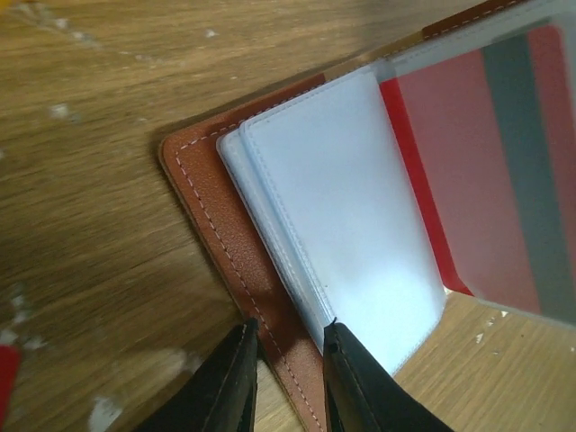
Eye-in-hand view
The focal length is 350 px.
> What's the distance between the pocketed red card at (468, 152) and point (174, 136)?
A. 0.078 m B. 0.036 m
A
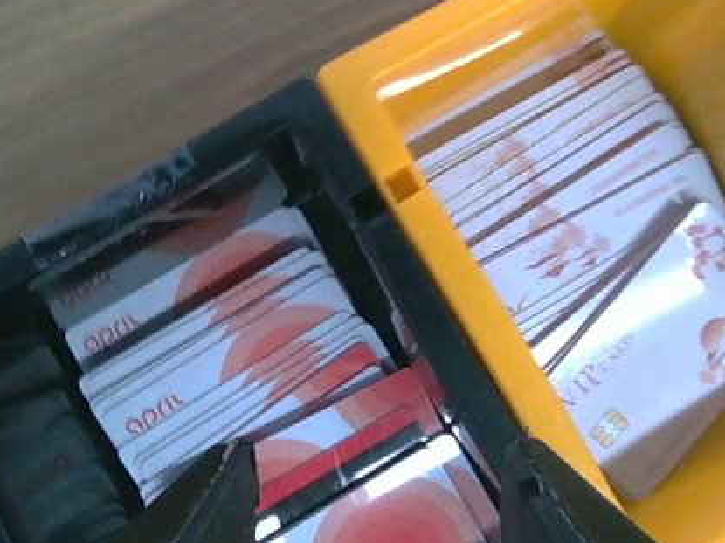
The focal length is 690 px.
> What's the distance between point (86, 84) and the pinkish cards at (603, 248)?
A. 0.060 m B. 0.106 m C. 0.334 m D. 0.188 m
D
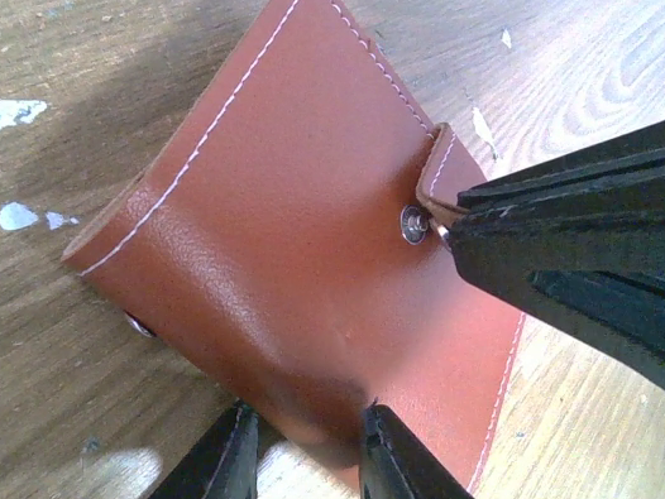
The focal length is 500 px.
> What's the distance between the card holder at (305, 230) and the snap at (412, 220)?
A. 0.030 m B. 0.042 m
A
